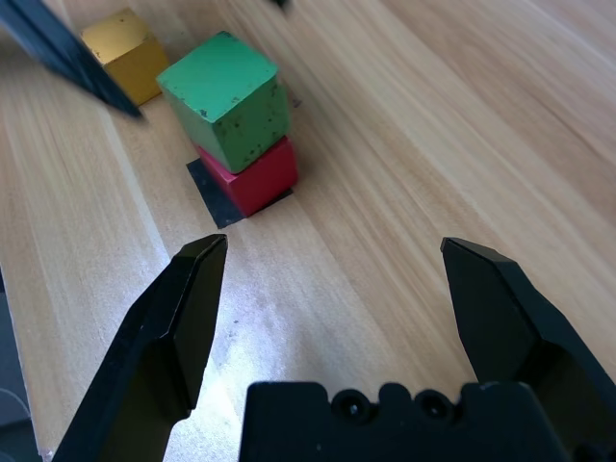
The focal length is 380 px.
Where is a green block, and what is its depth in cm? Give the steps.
Location: (225, 95)
Endpoints: (196, 49), (266, 149)
Size in the image = sqrt((266 - 196)**2 + (149 - 49)**2) = 122 px
Real size ~ 5.6 cm
Depth = focal length * real size / size in the image = 380 * 5.6 / 122 = 17.4 cm
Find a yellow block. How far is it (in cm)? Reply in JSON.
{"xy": [122, 43], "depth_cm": 23.9}
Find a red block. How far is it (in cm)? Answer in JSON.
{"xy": [257, 185], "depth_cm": 20.6}
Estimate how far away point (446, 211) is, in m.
0.21
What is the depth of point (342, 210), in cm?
21.9
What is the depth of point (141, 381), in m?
0.07
